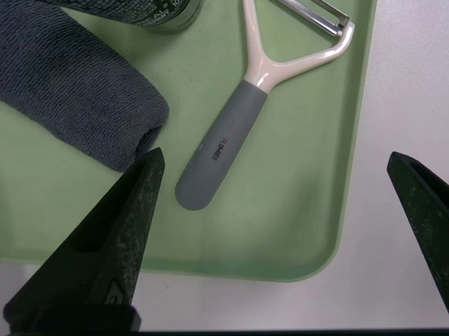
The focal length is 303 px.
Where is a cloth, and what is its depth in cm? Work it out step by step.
Location: (59, 88)
Opposite edges: (25, 116), (83, 27)
Apparent size = sqrt((83 - 25)^2 + (116 - 27)^2) = 106 px
True size: about 5.4 cm
Distance = focal length * true size / apparent size = 303 * 5.4 / 106 = 15.4 cm
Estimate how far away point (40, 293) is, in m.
0.062
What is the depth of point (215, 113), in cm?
18.8
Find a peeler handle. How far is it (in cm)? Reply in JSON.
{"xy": [227, 144], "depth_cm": 17.3}
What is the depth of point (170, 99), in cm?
18.6
